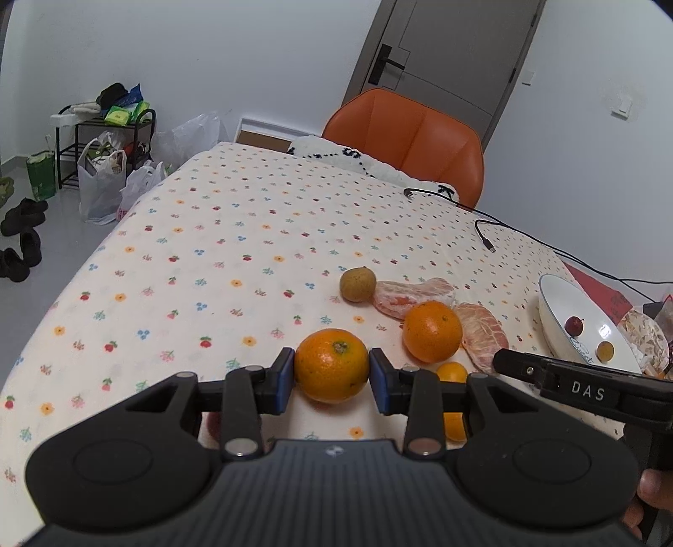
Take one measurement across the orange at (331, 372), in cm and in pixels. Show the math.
Physical size ≈ 3.6 cm
Endpoints: (331, 328), (331, 404)
Size in pixels = 404 − 328 = 76 px
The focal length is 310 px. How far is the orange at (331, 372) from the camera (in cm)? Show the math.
Depth = focal length × physical size ÷ size in pixels = 310 × 3.6 ÷ 76 = 14.7 cm
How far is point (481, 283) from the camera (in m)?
0.329
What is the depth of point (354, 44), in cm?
123.6
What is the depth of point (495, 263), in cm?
39.5
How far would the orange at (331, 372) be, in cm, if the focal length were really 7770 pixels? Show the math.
Depth = focal length × physical size ÷ size in pixels = 7770 × 3.6 ÷ 76 = 368.1 cm
